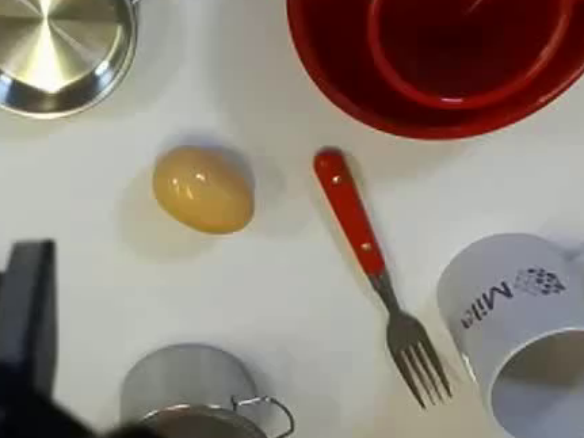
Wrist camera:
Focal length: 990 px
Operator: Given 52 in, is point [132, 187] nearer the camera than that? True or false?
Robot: True.
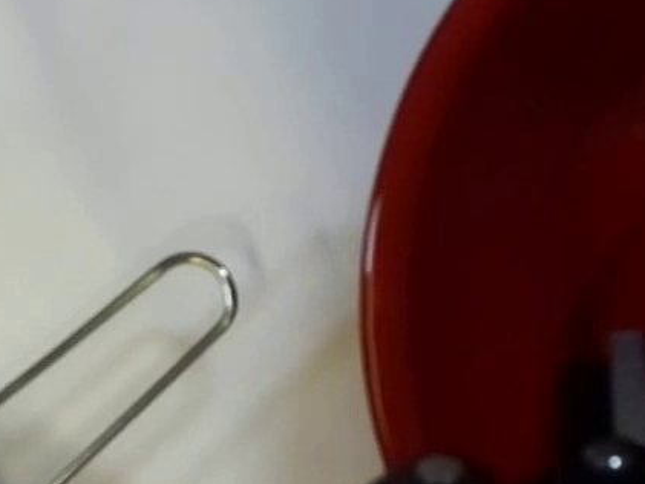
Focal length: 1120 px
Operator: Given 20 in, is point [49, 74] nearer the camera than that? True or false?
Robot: True.
